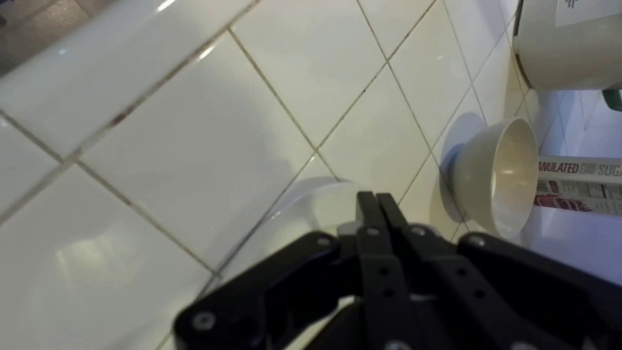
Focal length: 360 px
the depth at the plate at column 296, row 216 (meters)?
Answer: Roughly 0.243 meters.
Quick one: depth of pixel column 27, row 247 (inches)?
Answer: Depth: 6.3 inches.
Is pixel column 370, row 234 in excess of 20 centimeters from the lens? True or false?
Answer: False
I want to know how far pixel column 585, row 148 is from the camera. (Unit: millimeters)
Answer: Approximately 730 millimeters.
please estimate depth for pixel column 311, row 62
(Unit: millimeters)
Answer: Around 256 millimeters.
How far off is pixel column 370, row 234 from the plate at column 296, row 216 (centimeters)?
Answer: The distance is about 12.2 centimeters.
